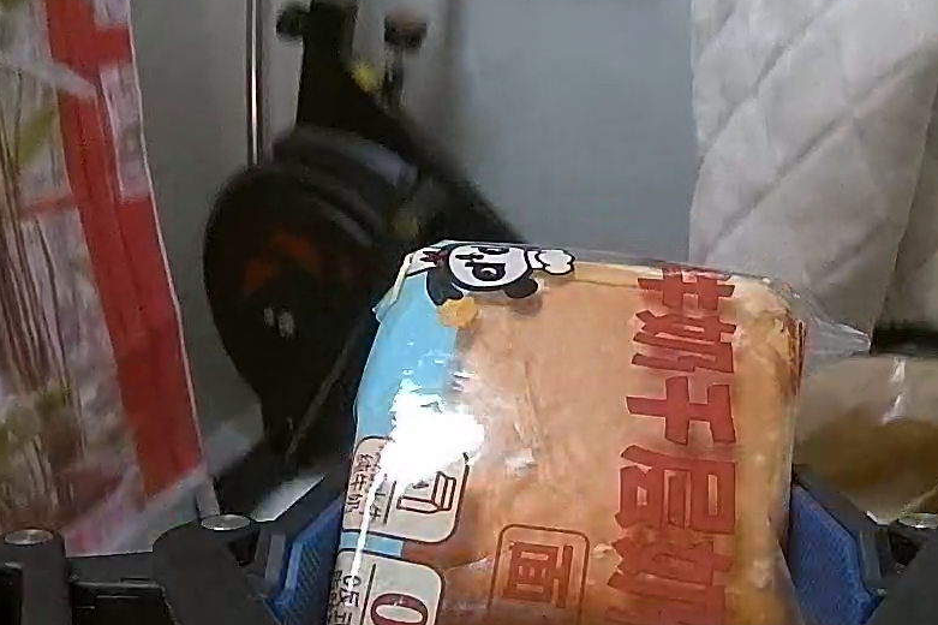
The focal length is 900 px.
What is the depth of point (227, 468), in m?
1.283
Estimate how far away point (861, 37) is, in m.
0.646
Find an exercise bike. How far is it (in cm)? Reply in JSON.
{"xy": [305, 237], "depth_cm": 116.6}
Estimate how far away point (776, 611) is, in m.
0.117
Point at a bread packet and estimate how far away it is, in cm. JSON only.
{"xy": [566, 507], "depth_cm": 12.5}
